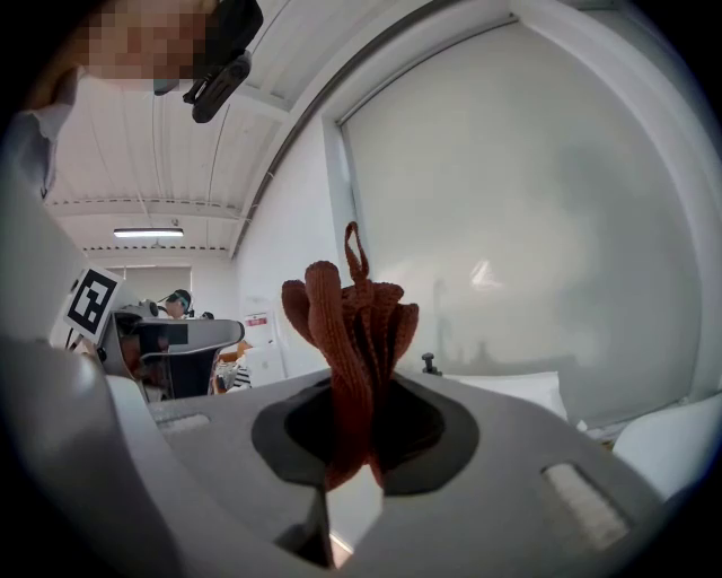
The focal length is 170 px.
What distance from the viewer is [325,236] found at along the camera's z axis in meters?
0.937

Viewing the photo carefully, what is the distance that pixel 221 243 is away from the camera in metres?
3.126

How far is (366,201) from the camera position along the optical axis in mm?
939

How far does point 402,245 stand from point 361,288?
2.445 feet

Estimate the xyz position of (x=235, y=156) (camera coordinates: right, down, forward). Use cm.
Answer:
(-143.2, -143.4, 138.4)

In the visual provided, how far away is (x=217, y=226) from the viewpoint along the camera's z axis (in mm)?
2505

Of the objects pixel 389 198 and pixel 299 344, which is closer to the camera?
pixel 389 198

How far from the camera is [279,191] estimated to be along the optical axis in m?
1.521

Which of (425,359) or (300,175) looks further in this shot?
(300,175)

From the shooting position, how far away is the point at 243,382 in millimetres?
1458

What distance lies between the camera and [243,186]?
1878mm

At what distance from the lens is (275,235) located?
151.8cm

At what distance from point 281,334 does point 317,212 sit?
1.136 metres

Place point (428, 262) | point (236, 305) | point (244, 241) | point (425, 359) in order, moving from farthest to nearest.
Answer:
point (236, 305)
point (244, 241)
point (428, 262)
point (425, 359)

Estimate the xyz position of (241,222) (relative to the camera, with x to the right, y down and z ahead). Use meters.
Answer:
(-1.994, -1.006, 2.396)

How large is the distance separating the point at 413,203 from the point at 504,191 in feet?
1.276

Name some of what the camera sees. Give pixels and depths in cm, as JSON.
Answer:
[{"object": "cloth", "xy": [351, 322], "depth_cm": 7.7}]

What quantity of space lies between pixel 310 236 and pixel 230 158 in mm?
1646
